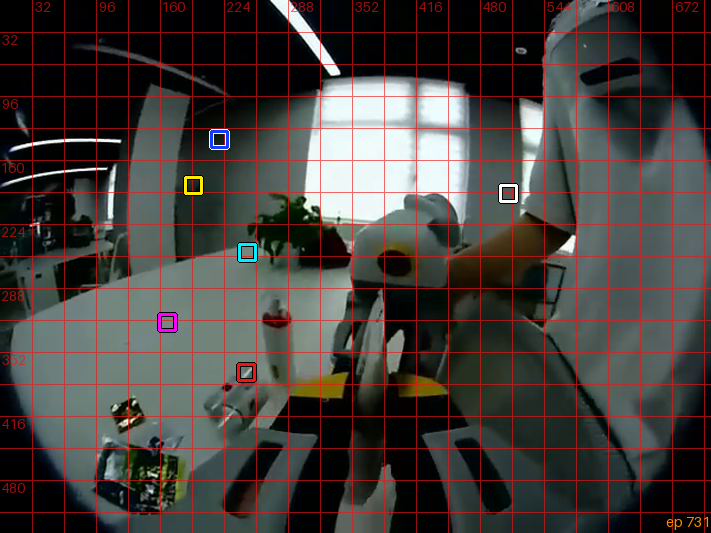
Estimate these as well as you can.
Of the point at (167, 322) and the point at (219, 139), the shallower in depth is the point at (167, 322).
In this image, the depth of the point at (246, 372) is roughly 1.1 ft.
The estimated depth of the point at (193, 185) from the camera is 9.1 ft.
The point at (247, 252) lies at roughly 4.5 ft from the camera.
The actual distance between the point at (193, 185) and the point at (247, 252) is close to 8.4 ft.
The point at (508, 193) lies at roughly 7.0 ft from the camera.
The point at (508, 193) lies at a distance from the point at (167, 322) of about 9.4 ft.
